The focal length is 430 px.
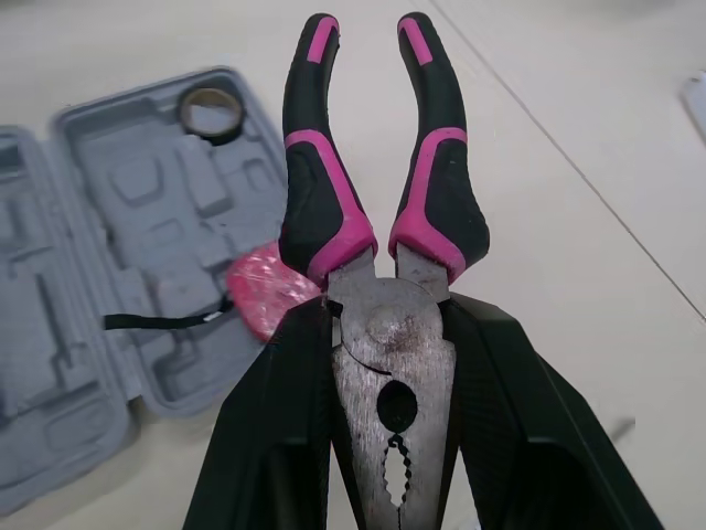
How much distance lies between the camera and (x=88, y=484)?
19.2 centimetres

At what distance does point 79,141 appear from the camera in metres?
0.259

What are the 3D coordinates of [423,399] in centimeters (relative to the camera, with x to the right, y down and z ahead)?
(1.2, 2.3, 7.6)

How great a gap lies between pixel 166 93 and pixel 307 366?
26.4 centimetres

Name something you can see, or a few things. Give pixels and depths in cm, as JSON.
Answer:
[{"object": "pliers", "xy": [388, 331], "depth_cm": 8.1}]

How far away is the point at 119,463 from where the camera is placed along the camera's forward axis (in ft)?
0.646

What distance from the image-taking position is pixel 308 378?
2.52 inches

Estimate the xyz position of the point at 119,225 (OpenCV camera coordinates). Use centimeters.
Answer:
(-13.1, -2.5, 23.9)

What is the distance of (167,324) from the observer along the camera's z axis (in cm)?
21.2

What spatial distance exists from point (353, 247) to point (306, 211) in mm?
14

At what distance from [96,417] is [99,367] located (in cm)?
2.3

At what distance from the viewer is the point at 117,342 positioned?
204mm

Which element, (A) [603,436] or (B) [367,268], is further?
(B) [367,268]

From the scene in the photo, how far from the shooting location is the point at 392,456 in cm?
7.7

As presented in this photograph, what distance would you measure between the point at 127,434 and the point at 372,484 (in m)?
0.159

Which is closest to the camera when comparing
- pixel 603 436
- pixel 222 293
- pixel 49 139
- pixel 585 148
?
pixel 603 436

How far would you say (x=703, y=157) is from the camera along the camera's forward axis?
1.061 feet

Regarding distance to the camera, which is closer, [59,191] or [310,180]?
[310,180]
